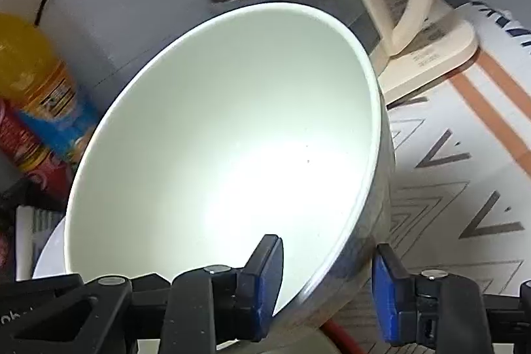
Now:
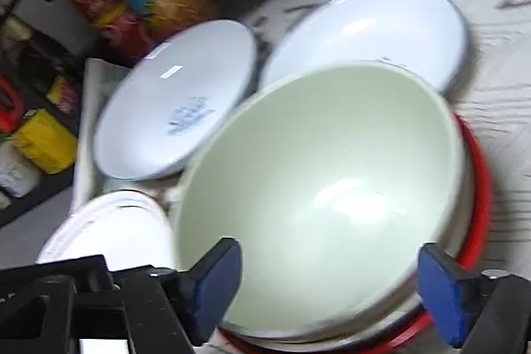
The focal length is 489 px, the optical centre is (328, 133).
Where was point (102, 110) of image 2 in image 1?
[36, 260]
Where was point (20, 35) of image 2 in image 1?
out of view
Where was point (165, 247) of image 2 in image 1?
out of view
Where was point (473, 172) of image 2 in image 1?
out of view
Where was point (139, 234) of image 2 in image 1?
out of view
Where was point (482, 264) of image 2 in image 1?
out of view
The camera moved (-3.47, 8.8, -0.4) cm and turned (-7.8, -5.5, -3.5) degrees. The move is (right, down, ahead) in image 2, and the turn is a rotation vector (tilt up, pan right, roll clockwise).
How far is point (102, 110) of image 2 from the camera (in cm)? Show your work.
In image 1: (36, 260)
Lens distortion: too large to triangulate
Depth ≈ 52.5 cm
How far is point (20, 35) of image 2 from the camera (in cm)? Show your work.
In image 1: out of view, so can't triangulate
Depth ≈ 50.9 cm
